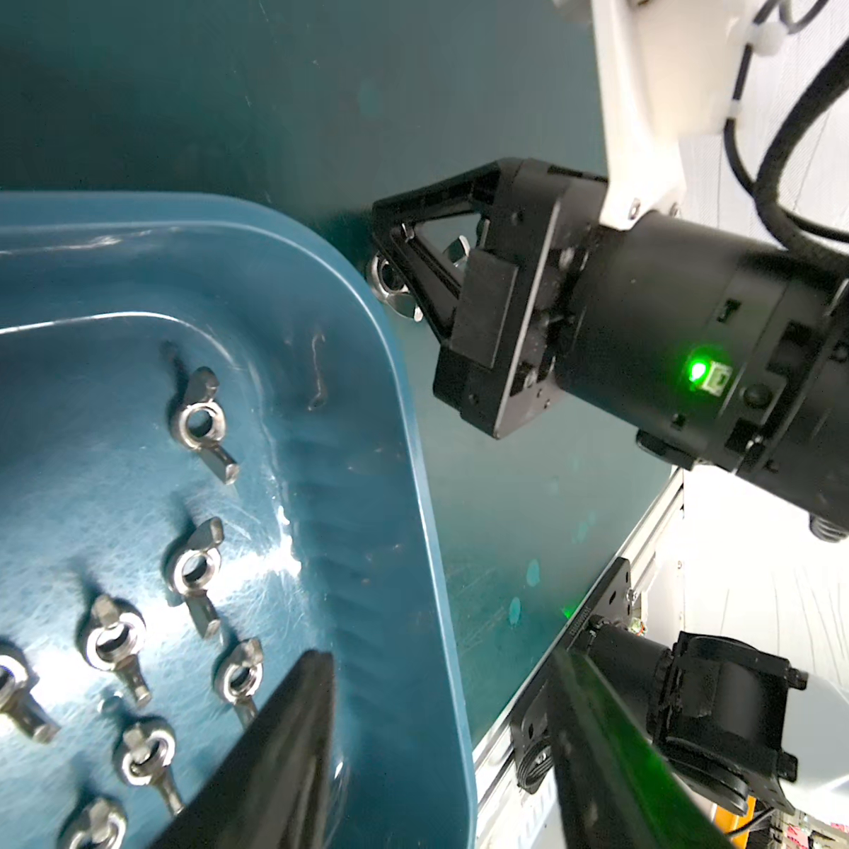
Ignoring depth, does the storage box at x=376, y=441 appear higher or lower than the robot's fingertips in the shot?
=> Higher
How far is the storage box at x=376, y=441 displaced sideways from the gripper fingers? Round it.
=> Left by 2cm
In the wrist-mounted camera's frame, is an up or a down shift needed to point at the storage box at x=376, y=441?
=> Up
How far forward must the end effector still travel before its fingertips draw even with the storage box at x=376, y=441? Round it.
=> Approx. 6cm
